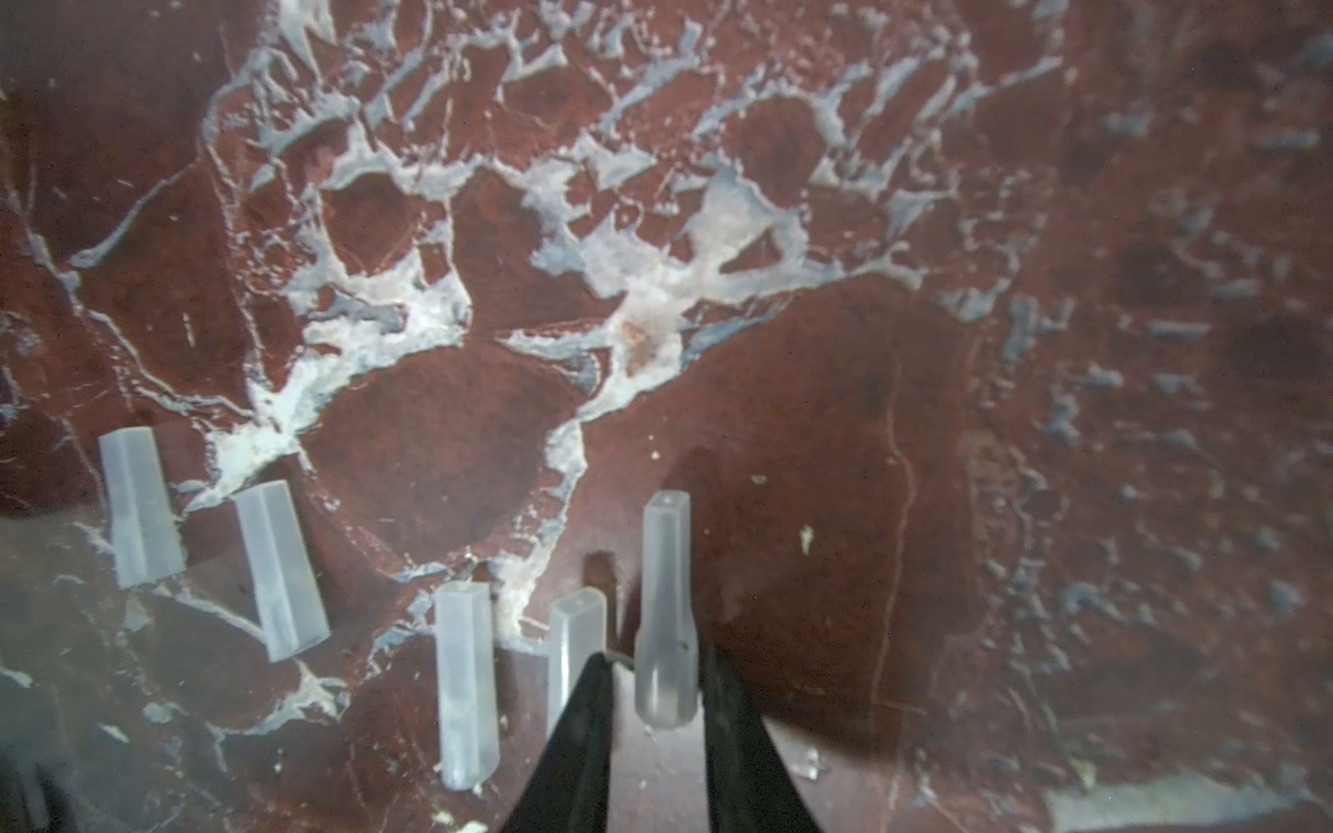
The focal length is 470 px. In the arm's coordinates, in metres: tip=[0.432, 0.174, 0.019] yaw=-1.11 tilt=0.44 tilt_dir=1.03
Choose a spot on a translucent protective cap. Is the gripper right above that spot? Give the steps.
Translucent protective cap: pixel (666, 577)
Going straight down, the gripper lands at: (657, 676)
Offset right in the picture ≈ 0.003 m
Offset up in the picture ≈ 0.022 m
Picture right, in the arm's axes = (cos(yaw), sin(yaw)) = (cos(-1.11), sin(-1.11)) = (0.445, -0.896)
Picture up, in the arm's axes = (-sin(yaw), cos(yaw)) = (0.896, 0.445)
Move = offset right · picture right + offset up · picture up = 0.003 · (0.445, -0.896) + 0.022 · (0.896, 0.445) = (0.021, 0.007) m
Goal = tip + move = (0.432, 0.174) + (0.021, 0.007) = (0.453, 0.181) m
Length of the move = √(0.021² + 0.007²) = 0.022 m
Lined up (within 0.02 m)? 0.022 ≥ 0.02, so no
